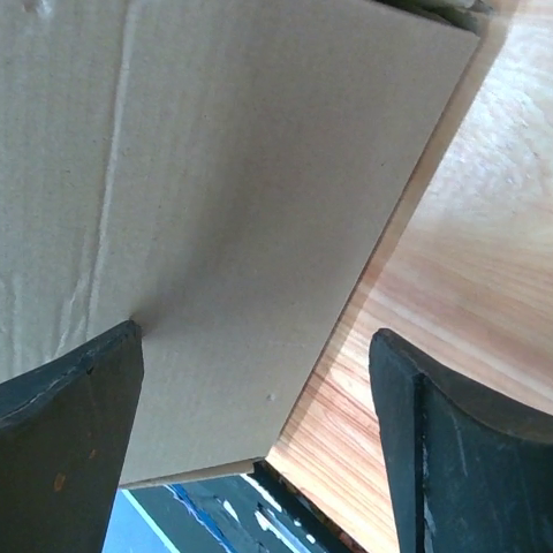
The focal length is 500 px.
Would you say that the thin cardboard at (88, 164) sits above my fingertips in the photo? Yes.
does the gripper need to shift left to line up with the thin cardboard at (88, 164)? Yes
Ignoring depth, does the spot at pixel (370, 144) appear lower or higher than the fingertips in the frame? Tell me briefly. The spot at pixel (370, 144) is higher in the frame.
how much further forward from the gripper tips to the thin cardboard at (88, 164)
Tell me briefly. About 1.1 cm.
